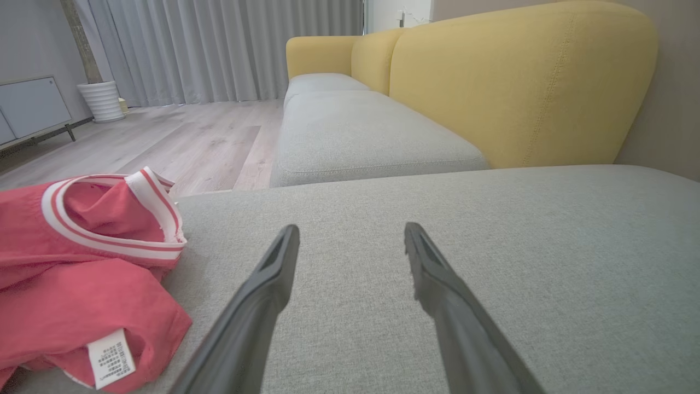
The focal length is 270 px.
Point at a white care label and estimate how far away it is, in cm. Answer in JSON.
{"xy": [108, 351], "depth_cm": 17.1}
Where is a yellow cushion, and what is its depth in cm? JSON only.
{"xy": [373, 50], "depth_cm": 180.8}
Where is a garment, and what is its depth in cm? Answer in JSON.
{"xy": [93, 241], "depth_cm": 20.8}
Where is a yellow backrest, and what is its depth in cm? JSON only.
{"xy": [528, 77], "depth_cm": 60.4}
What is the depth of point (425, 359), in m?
0.197
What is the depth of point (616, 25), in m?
0.509
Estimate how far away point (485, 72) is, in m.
0.739
